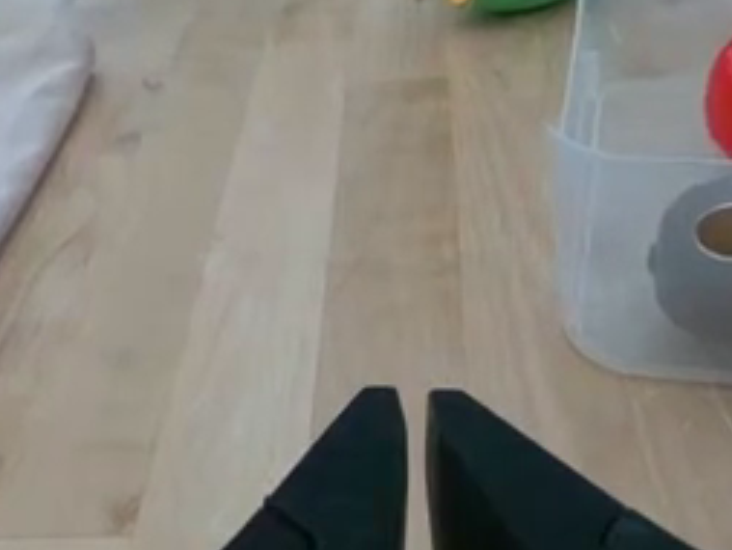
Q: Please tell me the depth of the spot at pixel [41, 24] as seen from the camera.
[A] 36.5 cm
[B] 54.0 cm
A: [B] 54.0 cm
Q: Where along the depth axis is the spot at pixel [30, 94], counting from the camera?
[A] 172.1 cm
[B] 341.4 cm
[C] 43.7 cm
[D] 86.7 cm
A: [C] 43.7 cm
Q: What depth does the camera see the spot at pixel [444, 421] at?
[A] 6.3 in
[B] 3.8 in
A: [B] 3.8 in
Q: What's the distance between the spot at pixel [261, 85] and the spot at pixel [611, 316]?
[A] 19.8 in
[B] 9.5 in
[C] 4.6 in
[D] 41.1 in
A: [B] 9.5 in
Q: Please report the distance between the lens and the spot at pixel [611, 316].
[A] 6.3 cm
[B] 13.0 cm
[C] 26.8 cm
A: [C] 26.8 cm
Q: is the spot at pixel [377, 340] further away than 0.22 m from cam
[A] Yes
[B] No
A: [A] Yes
